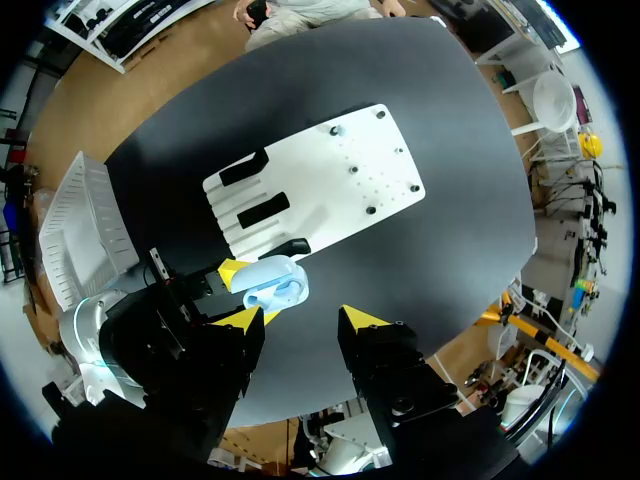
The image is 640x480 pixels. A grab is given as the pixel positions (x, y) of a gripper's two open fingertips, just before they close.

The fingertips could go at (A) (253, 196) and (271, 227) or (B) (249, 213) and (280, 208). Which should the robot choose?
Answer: A

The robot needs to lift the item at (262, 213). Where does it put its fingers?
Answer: [[258, 196], [271, 225]]

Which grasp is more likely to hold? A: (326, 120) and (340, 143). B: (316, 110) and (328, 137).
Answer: A

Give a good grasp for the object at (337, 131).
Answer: [[328, 118], [341, 145]]

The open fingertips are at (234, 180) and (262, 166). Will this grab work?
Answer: No

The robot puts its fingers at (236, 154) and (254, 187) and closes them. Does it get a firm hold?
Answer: Yes

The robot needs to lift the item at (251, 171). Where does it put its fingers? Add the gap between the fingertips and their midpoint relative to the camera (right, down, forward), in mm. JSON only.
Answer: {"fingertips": [[240, 156], [253, 184]], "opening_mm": 44, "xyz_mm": [-82, -83, 263]}

